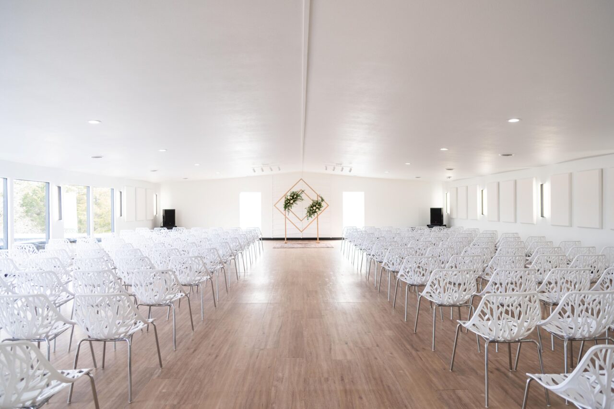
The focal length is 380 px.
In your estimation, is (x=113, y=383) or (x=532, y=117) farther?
(x=532, y=117)

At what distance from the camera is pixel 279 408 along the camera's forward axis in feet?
9.68

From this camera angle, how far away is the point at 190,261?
5.36 m

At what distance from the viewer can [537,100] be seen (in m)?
4.87

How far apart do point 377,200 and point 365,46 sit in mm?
16109

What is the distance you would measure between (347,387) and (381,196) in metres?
16.6

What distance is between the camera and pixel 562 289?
4.15m

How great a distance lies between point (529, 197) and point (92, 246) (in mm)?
12063

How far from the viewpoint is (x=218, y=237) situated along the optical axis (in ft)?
30.4

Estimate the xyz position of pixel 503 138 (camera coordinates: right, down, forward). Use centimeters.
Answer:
(381, -129, 738)

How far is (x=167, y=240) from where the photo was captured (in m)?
9.14

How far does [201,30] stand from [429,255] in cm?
439

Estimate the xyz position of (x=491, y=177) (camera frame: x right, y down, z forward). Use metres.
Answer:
(7.04, -1.03, 14.55)

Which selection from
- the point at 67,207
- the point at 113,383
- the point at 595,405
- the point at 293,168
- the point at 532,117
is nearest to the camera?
the point at 595,405

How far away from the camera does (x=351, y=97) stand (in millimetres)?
5402

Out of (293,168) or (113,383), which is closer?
(113,383)

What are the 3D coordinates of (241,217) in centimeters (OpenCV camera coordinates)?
(-334, 65, 1944)

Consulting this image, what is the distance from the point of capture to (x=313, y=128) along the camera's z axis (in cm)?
810

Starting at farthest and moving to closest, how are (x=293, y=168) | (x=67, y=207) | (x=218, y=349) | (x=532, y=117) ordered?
1. (x=293, y=168)
2. (x=67, y=207)
3. (x=532, y=117)
4. (x=218, y=349)

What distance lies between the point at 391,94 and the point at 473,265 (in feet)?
8.53

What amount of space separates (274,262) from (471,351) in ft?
24.9

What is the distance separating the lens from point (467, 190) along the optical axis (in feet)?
53.9

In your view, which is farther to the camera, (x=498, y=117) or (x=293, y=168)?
(x=293, y=168)
